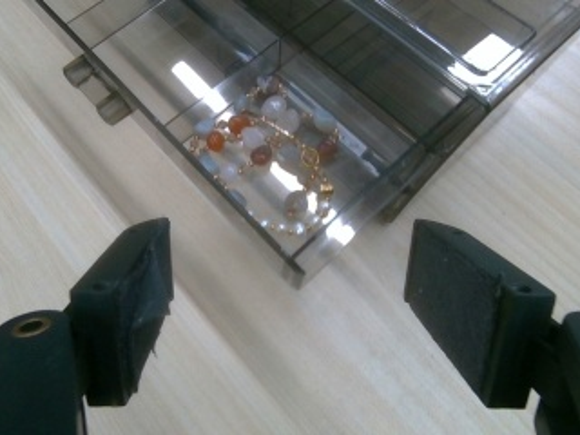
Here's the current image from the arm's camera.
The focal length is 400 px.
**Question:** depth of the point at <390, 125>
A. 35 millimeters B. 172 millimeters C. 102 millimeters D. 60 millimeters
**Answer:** B.

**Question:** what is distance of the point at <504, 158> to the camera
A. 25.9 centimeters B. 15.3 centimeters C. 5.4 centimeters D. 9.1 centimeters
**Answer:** A.

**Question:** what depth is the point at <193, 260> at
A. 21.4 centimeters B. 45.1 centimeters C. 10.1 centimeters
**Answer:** A.

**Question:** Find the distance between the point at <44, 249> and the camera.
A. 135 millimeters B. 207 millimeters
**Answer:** B.

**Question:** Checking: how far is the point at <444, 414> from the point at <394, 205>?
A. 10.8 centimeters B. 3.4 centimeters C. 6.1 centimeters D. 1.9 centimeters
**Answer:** A.

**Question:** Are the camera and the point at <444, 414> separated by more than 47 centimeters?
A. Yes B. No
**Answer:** B.

